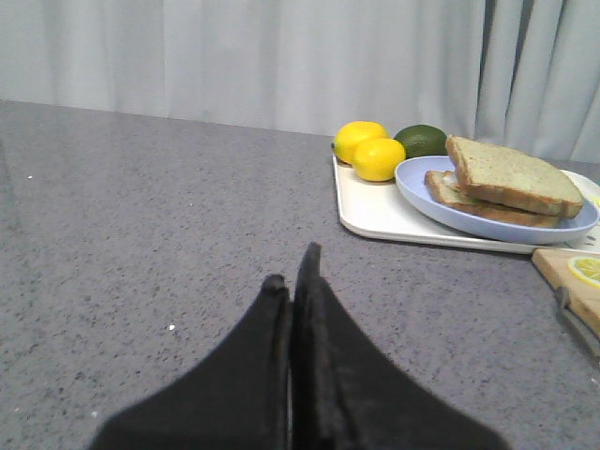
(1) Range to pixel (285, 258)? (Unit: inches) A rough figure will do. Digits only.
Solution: 17
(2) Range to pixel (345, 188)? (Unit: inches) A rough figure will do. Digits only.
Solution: 23
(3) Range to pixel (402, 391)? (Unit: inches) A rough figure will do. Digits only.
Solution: 3
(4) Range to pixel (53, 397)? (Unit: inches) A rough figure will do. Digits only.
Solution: 11
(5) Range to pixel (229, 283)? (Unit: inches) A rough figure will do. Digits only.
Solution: 15
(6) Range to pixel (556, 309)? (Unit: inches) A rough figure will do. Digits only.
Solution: 16
